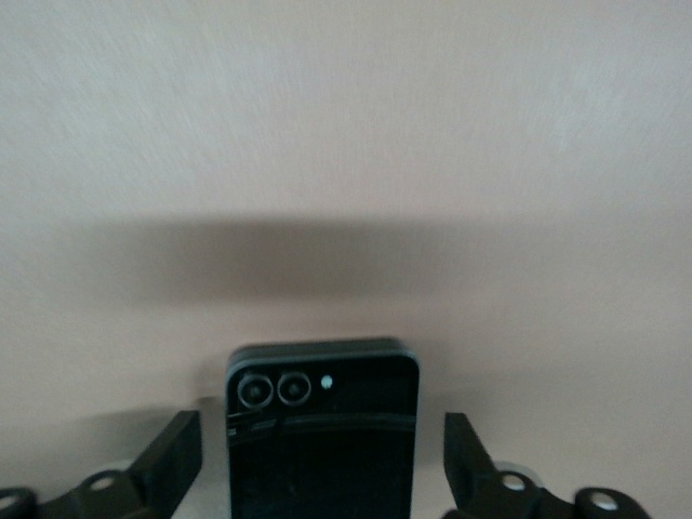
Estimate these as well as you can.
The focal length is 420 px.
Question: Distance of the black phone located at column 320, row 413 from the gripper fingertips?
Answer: 1.5 cm

